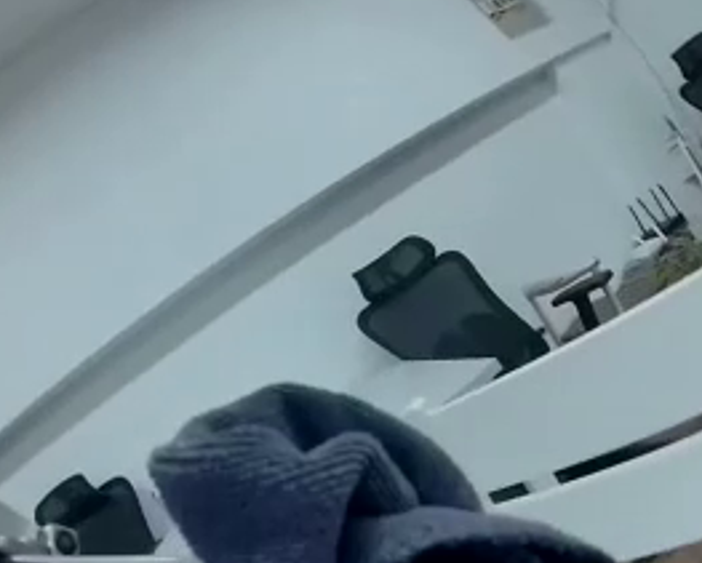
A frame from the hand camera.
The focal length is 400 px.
1. Say the depth of point (260, 308). (Unit: meters) A rough figure will do.
roughly 1.7 m
2. Measure the straight-line distance from point (126, 137) to point (687, 457). (Unit: meters) A rough figure will do.
roughly 2.0 m
3. What is the true 3D distance from point (673, 182) to point (516, 118), in meters? A rough figure will do.
roughly 1.0 m
4. Compute the depth of point (516, 118) in camera coordinates. (Unit: meters) A rough figure will do.
roughly 2.0 m
